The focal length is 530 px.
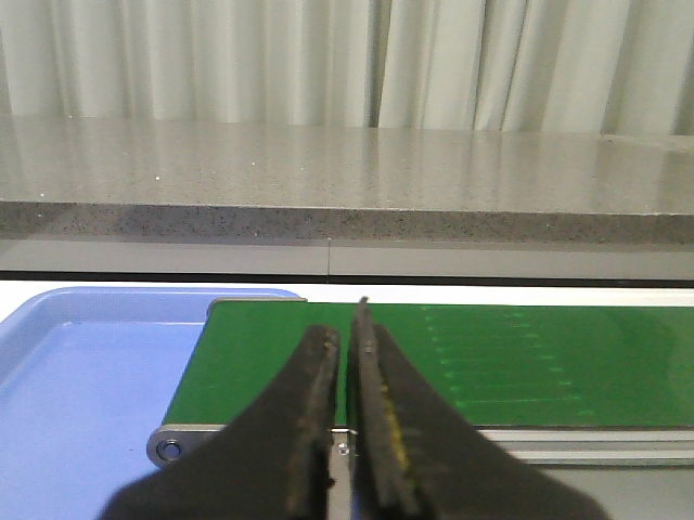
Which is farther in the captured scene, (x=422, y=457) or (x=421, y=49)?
(x=421, y=49)

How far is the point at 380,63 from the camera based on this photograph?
3.644 ft

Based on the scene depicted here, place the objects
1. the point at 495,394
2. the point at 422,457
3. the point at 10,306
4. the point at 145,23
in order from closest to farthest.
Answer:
the point at 422,457, the point at 495,394, the point at 10,306, the point at 145,23

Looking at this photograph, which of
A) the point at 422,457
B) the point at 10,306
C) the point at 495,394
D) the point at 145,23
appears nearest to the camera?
the point at 422,457

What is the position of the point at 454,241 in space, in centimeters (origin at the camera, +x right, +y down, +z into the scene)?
(12.4, 0.6, 61.4)

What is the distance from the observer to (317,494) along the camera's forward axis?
0.071 meters

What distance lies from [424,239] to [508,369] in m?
0.269

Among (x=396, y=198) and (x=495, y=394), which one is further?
(x=396, y=198)

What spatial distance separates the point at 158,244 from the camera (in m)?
0.613

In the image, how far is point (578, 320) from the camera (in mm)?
426

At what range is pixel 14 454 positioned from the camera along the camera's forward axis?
0.363 meters

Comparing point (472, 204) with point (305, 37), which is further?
point (305, 37)

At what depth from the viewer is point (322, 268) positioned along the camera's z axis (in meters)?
0.632

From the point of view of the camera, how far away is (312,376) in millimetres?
92

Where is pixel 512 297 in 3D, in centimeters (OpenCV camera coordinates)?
(18.6, 7.0, 60.4)

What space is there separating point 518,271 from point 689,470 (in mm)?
326

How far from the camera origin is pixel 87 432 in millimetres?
386

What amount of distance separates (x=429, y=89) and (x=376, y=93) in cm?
11.3

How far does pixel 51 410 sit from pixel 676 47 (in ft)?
4.028

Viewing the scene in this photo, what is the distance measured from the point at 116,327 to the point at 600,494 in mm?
432

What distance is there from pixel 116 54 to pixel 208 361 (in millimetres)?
898

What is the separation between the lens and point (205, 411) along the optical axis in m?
0.314

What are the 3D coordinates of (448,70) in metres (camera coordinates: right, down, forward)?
(0.207, -0.341, 1.102)
